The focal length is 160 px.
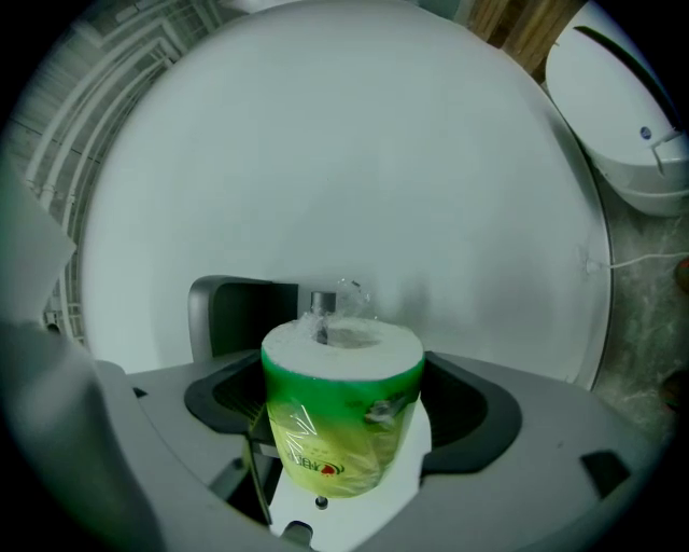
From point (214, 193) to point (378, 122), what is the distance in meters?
0.254

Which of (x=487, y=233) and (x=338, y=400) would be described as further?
(x=487, y=233)

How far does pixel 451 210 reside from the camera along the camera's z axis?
6.57 inches

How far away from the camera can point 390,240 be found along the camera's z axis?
0.555 ft

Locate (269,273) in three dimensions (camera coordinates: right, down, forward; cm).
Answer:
(-8.4, 0.1, 17.5)

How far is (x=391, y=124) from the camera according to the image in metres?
0.176

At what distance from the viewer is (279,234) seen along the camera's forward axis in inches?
6.95

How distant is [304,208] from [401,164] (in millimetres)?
130

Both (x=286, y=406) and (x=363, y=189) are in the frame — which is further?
(x=363, y=189)

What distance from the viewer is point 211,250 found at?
0.594 ft

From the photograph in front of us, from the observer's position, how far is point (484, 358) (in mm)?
156

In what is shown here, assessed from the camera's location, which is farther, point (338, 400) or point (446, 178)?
point (446, 178)

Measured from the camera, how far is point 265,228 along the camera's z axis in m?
0.178

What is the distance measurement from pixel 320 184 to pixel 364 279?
12.1cm

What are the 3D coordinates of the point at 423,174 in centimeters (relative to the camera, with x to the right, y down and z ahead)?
(9.8, -12.1, 17.0)

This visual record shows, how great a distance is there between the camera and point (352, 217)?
17.3cm

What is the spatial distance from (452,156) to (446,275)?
165mm

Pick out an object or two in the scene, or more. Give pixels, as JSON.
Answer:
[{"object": "metal post", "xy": [322, 303]}]
